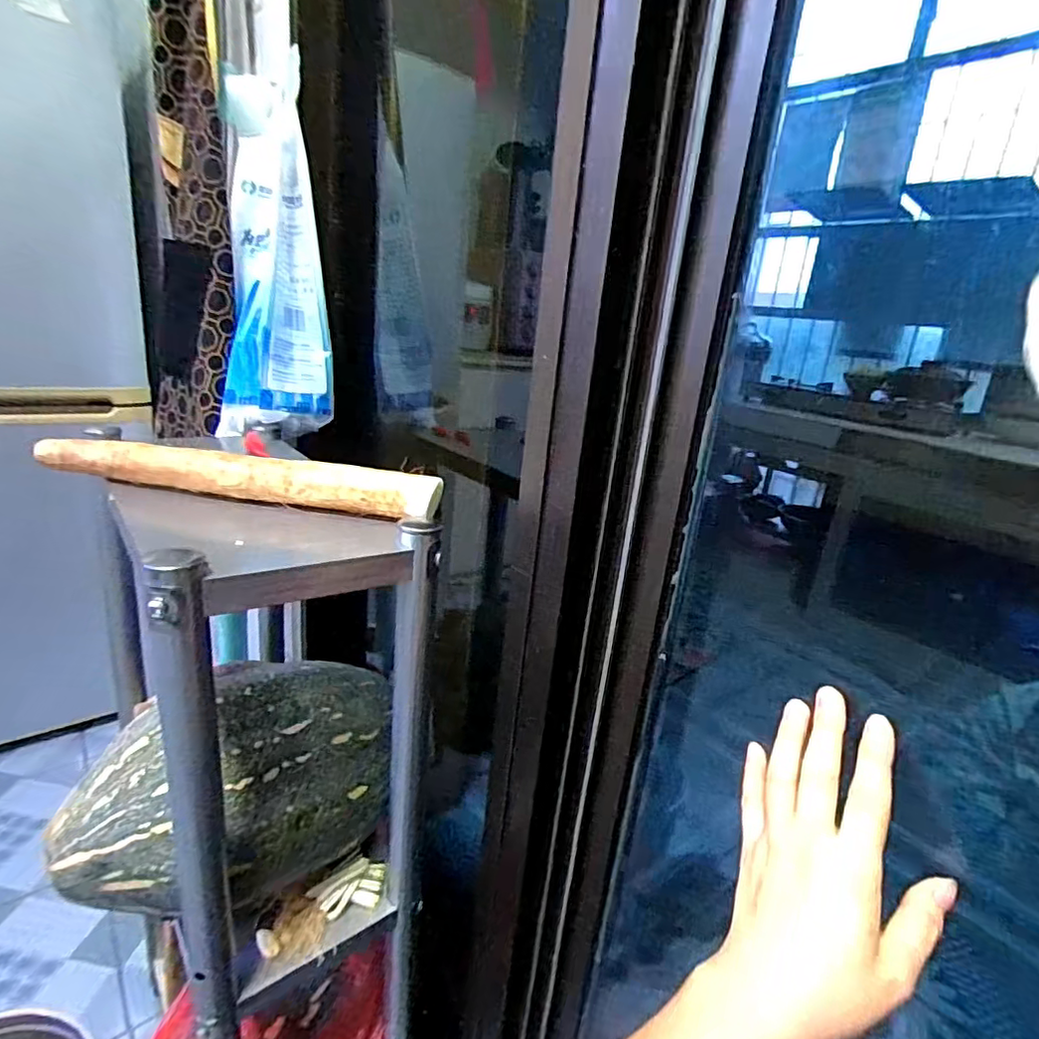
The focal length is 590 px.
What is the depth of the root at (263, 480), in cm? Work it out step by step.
Edge pixels: (33, 449), (441, 501)
Physical span ≈ 33.9 cm
Span in pixels = sqrt((441 - 33)^2 + (501 - 449)^2) = 411 px
Distance = focal length * physical span / span in pixels = 590 * 33.9 / 411 = 48.7 cm
